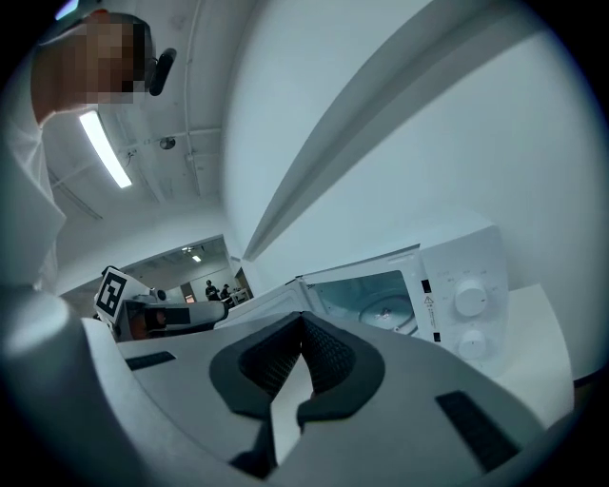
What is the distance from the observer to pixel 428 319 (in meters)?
0.153

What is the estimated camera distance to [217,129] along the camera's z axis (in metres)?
1.164

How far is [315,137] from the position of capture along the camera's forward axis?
15.20 inches

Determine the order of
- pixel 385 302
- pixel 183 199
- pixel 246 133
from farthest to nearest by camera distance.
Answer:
pixel 183 199 → pixel 246 133 → pixel 385 302

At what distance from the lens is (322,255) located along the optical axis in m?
0.667

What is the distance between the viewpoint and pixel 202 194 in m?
2.114

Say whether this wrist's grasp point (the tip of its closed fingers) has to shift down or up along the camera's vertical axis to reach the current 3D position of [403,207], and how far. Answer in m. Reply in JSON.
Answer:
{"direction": "up", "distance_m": 0.141}

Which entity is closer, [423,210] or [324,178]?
[423,210]

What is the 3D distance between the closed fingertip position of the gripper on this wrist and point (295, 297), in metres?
0.312

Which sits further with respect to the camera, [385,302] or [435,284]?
[385,302]

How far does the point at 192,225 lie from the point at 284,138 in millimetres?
2368

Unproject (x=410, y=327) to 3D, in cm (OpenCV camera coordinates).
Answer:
(21.5, 17.7, 23.1)

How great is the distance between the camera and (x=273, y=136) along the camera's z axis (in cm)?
52.3

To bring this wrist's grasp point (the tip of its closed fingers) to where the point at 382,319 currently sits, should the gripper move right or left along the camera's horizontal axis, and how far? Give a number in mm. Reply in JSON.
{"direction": "right", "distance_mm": 197}

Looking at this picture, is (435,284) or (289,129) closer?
(435,284)

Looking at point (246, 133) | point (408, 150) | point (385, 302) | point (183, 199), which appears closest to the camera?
point (408, 150)

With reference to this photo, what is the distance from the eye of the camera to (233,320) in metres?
0.303

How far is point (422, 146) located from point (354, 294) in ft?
1.475

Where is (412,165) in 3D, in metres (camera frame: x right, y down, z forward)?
(0.253, -0.180, 0.272)

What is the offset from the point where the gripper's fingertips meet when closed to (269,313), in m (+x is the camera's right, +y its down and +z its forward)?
(-0.089, 0.137, 0.247)

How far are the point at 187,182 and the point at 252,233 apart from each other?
5.911 ft

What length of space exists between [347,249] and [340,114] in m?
0.438

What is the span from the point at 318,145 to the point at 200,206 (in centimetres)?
256.1

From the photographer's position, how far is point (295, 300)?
0.397 metres

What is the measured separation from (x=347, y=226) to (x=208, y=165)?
2.090 meters

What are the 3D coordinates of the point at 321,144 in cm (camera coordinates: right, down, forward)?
(5.0, -32.2, 41.8)

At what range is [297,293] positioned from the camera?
1.327 feet
